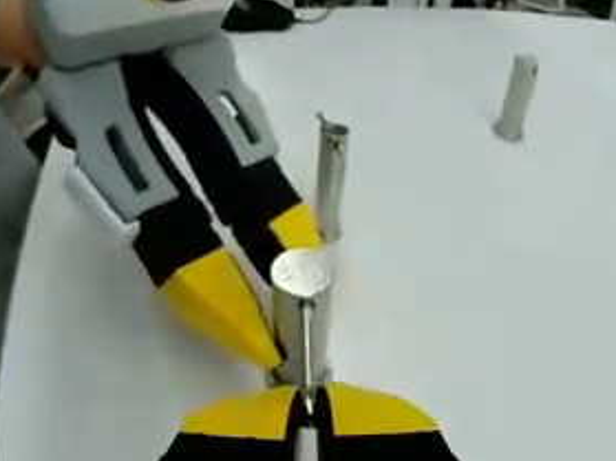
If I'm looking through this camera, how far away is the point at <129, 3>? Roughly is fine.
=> 13 cm
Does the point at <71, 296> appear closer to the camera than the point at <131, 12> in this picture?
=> no
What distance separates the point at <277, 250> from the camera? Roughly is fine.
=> 17 cm
